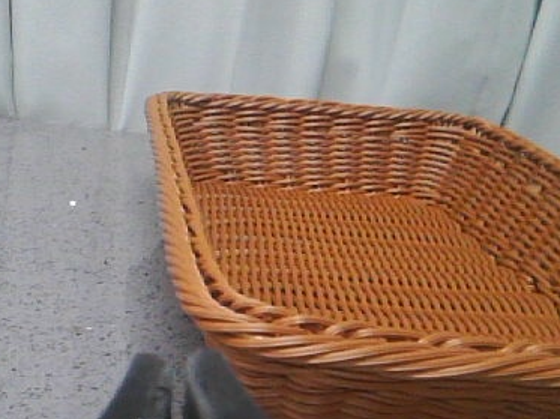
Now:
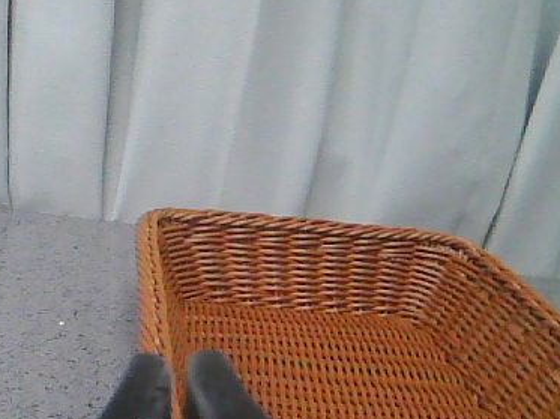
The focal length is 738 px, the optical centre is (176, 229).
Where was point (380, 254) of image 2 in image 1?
[392, 135]
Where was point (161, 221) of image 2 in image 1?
[170, 102]
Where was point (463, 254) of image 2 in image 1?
[476, 131]
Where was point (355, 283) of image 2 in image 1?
[367, 165]
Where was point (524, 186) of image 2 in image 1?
[536, 80]
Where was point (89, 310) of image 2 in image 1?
[100, 195]
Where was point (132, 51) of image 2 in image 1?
out of view
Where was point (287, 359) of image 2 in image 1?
[302, 228]
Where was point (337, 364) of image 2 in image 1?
[352, 231]
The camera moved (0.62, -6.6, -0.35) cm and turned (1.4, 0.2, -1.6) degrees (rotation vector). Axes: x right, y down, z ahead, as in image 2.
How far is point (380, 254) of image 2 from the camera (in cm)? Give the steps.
Match in image 1: (392, 135)
Lens distortion: small
Corrected for the turn = (392, 135) rotated by (-1.4, -0.2, 1.6) degrees = (391, 159)
Disparity in y = 159 − 254 = -95 px
Pixels from centre = 159 − 229 = -70 px
Depth = (focal length × move down − pixels from centre × move ahead) ÷ disparity = (738 × (-6.6) − (-70) × (-0.35)) ÷ (-95) = (-4870.8 − 24.5) ÷ (-95) = -4895.3 ÷ (-95) = 51.5 cm
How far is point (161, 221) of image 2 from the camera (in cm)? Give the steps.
Match in image 1: (170, 102)
Lens distortion: small
Corrected for the turn = (170, 102) rotated by (-1.4, -0.2, 1.6) degrees = (171, 120)
Disparity in y = 120 − 221 = -101 px
Pixels from centre = 120 − 229 = -109 px
Depth = (focal length × move down − pixels from centre × move ahead) ÷ disparity = (738 × (-6.6) − (-109) × (-0.35)) ÷ (-101) = (-4870.8 − 38.15) ÷ (-101) = -4908.95 ÷ (-101) = 48.6 cm
